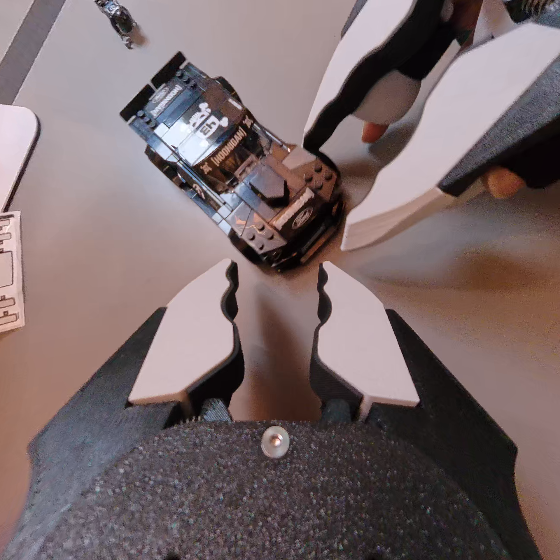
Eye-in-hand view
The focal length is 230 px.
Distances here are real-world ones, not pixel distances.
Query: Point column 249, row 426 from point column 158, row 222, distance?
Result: 0.181 m.
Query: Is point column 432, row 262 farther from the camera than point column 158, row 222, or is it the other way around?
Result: Point column 158, row 222.
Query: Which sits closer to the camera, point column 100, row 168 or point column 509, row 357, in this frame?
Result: Point column 509, row 357.
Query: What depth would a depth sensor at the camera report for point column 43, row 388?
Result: 0.181 m.
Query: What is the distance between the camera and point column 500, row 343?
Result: 0.132 m.
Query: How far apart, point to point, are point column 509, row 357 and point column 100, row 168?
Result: 0.328 m.
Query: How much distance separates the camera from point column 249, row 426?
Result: 0.052 m.
